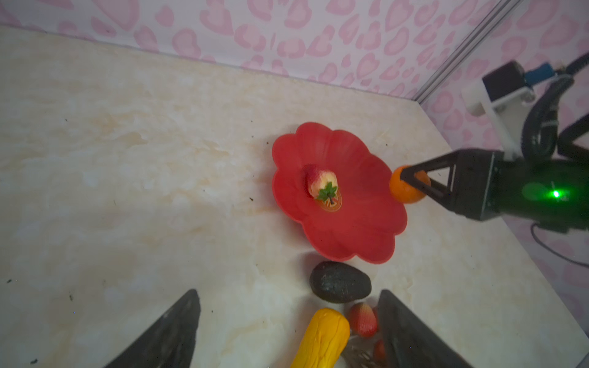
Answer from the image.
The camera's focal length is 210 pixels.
how much further forward from the fingertips to the fruit bowl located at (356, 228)
A) 229 mm
B) 1043 mm
C) 489 mm
A
Side of the small orange located at (403, 192) with respect to the end effector: left or right?
A) right
B) left
A
Is the gripper more to the left than the fruit bowl is?
A) Yes
B) No
A
Camera frame question: should the TCP go up or down to point at the strawberry located at (360, 317)?
A) up
B) down
B
